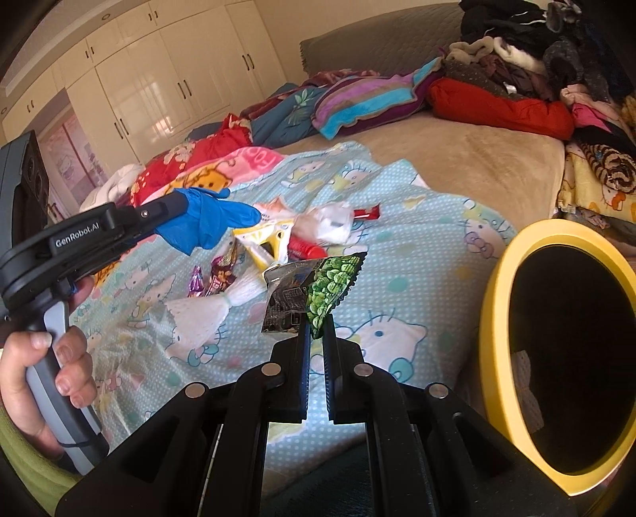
The distance from the camera to the spot at (384,244) is 28.9 cm.
The spot at (146,161) is at a depth of 200.2 cm.
Of the spot at (411,110) and the spot at (383,208), the more remote from the camera is the spot at (411,110).
Measured from the camera, the farther of the spot at (166,253) and the spot at (489,222) is the spot at (166,253).
From the viewpoint of this photo, the spot at (348,252) is 29.8 cm away.
